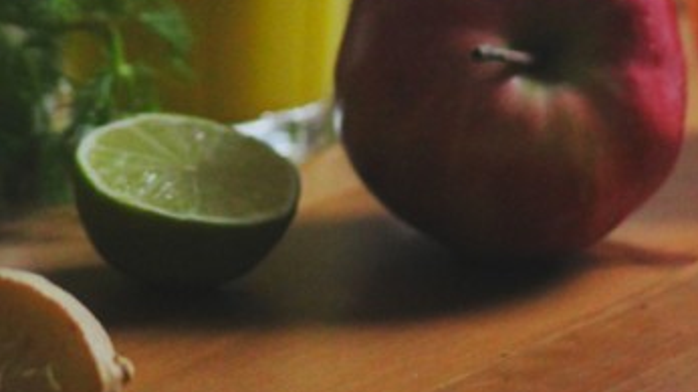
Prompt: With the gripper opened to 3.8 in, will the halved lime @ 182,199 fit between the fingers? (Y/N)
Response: Y

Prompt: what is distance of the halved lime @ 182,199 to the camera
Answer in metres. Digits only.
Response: 0.638

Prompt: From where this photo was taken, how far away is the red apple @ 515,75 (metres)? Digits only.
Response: 0.640

